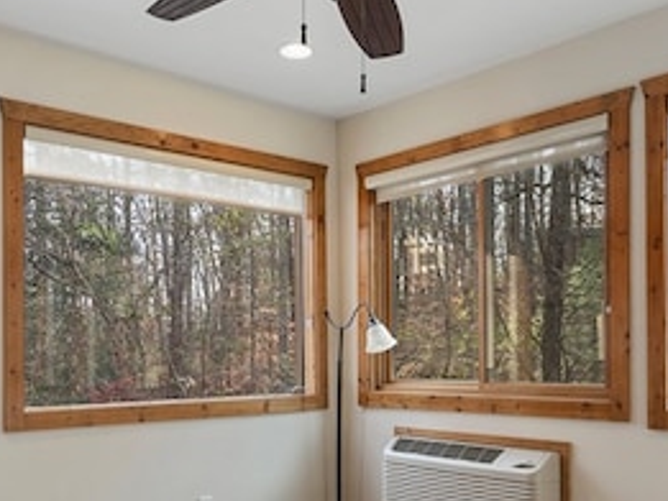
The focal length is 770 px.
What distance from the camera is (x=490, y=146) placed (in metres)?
4.20

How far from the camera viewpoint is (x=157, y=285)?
13.7ft

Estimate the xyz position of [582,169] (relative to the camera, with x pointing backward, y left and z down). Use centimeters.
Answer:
(-385, -122, -38)

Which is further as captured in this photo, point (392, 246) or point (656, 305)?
point (392, 246)

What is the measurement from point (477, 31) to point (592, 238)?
113 centimetres

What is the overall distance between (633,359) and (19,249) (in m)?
2.88

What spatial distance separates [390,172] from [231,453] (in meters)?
1.92

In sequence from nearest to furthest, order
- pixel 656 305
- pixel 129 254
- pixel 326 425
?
pixel 656 305, pixel 129 254, pixel 326 425

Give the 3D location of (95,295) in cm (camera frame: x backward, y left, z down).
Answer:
(-393, 121, 24)

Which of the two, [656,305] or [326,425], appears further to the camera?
[326,425]

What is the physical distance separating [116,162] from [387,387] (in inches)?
80.5

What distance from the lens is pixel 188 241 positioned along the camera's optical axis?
14.2 ft

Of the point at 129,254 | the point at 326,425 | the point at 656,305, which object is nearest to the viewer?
the point at 656,305

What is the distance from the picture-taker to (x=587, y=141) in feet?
12.4

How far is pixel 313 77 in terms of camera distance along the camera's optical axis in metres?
4.36

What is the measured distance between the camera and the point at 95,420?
3.75 m

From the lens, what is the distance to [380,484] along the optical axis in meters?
4.58

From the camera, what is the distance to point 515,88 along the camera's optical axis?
412 centimetres

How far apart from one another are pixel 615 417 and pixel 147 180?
8.68 ft

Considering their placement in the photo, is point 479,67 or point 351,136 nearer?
point 479,67

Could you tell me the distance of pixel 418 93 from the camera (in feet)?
15.3

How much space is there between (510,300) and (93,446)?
90.3 inches

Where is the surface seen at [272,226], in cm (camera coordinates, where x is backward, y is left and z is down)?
(-476, 38, -13)
